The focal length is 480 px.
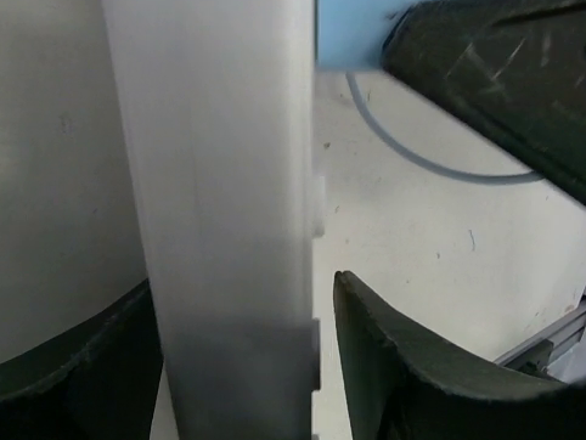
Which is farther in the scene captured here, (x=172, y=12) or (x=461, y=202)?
(x=461, y=202)

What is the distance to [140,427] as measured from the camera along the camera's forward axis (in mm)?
111

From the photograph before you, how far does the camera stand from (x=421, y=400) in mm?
69

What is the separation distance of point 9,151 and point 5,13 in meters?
0.031

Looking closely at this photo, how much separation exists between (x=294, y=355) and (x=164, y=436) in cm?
10.8

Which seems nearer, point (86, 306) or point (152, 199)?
point (152, 199)

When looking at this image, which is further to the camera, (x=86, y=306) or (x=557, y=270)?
(x=557, y=270)

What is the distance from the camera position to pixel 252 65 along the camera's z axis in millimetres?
73

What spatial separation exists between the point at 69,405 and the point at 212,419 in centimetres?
3.9

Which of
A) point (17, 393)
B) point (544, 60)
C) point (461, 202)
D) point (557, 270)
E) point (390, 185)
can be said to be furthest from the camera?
point (557, 270)

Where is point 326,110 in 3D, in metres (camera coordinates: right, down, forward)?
(0.013, -0.042, 0.182)

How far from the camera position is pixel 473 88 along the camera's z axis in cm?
9.6

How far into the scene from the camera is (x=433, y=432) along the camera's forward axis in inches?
2.55

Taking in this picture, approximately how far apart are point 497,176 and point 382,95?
156 mm

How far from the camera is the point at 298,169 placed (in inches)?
3.26

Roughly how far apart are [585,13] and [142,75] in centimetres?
8.4

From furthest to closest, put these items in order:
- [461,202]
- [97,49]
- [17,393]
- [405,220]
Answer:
[461,202], [405,220], [97,49], [17,393]

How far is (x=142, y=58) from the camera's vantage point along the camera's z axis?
7.1 cm

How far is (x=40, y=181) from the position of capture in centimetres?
11.6

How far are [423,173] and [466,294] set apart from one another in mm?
141

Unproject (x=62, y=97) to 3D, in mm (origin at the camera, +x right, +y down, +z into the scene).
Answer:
(-56, -30, 113)

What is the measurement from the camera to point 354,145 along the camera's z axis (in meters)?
0.201

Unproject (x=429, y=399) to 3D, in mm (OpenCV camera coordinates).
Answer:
(19, 24, 66)
